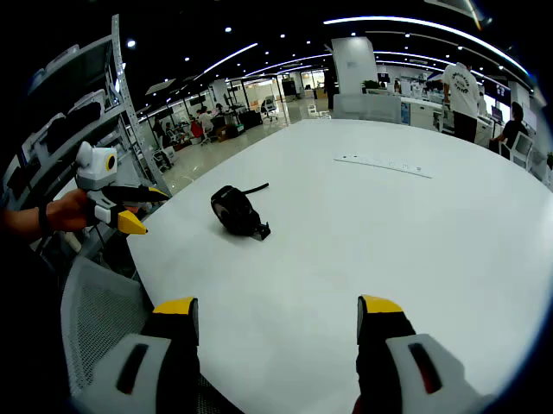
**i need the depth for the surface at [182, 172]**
125.8 inches

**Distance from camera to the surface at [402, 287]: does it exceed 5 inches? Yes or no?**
yes

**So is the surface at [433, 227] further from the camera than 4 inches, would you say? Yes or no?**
yes

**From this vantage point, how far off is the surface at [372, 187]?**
14.6 inches

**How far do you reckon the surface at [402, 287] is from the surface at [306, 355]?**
5.9 inches

